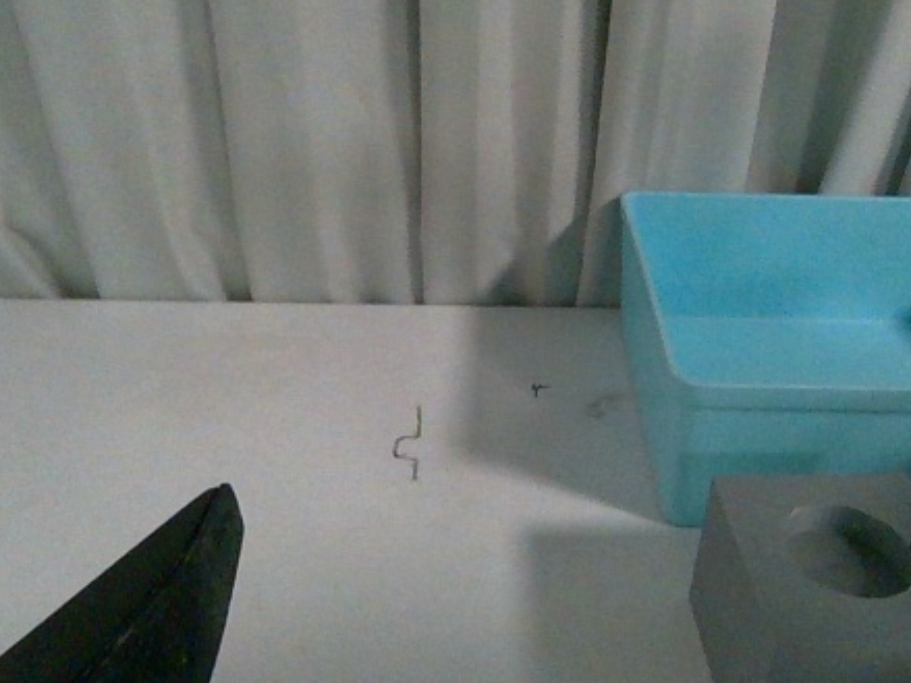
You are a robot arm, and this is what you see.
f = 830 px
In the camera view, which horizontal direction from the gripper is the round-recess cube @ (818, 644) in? Right.
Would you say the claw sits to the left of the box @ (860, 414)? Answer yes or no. Yes.
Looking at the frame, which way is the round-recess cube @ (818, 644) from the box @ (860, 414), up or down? Down.
